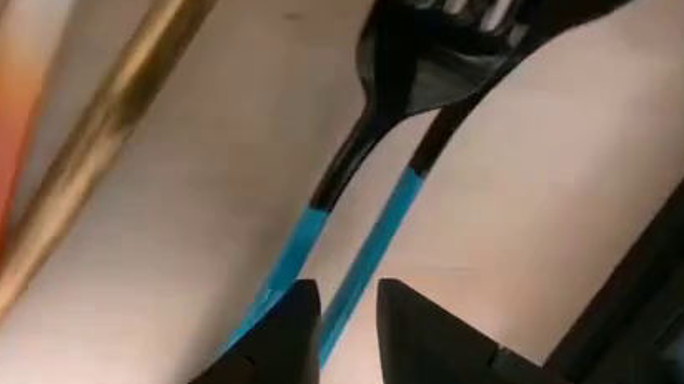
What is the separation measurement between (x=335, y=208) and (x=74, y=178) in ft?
0.162

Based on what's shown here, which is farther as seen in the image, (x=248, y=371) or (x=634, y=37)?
(x=634, y=37)

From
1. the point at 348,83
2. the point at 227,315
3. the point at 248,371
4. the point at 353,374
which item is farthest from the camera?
the point at 353,374

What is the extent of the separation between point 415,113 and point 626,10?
0.147 feet

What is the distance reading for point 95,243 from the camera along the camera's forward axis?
0.099 m

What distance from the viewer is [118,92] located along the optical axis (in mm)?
84

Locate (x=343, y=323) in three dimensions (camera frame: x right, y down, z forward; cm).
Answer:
(0.0, 3.1, 12.5)

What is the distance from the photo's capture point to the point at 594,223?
0.134m

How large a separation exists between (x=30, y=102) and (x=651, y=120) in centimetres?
12.0

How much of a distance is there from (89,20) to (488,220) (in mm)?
90

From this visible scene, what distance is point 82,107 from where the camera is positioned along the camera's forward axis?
0.276 ft

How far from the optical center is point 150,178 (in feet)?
0.311

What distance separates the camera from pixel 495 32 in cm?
8.7

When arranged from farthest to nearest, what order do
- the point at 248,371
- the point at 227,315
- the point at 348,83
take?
the point at 227,315, the point at 348,83, the point at 248,371

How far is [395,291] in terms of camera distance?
0.103 m

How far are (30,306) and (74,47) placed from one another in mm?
56

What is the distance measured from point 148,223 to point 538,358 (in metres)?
0.121

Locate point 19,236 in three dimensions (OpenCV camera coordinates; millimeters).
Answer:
(-58, 8, 93)

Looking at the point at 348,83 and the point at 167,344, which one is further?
the point at 167,344

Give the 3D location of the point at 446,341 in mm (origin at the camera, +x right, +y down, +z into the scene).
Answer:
(15, 22, 78)

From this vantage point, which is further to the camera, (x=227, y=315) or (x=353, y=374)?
(x=353, y=374)

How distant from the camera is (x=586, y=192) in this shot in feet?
0.419

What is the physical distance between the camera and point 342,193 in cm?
10.6
